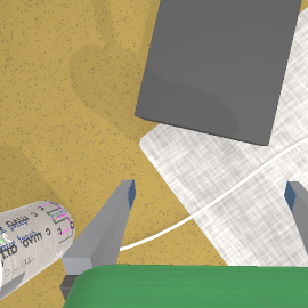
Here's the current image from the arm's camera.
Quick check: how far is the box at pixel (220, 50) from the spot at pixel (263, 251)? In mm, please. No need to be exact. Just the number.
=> 225
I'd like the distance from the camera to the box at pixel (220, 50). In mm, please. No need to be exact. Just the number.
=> 233
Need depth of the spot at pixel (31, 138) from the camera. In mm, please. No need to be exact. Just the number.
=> 340
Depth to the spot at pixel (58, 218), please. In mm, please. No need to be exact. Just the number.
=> 305
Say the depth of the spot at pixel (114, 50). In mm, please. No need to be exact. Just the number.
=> 309
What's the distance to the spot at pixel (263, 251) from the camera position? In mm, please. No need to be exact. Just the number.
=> 269
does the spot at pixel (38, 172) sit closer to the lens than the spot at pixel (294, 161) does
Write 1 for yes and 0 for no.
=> 0
